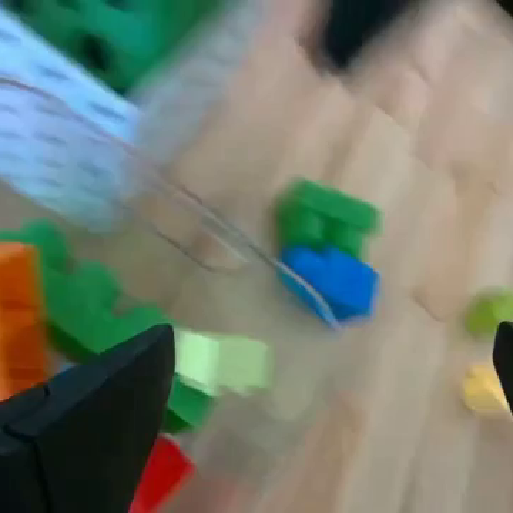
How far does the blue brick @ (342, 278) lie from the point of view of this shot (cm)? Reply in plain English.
The estimated depth of the blue brick @ (342, 278) from the camera is 28.4cm.
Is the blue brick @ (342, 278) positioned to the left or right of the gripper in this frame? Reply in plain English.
With the gripper as reference, the blue brick @ (342, 278) sits to the right.
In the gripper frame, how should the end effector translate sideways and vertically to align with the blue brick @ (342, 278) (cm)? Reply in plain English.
To center the blue brick @ (342, 278) on the tool axis, the gripper moves 1.7cm to the right and 5.2cm down.
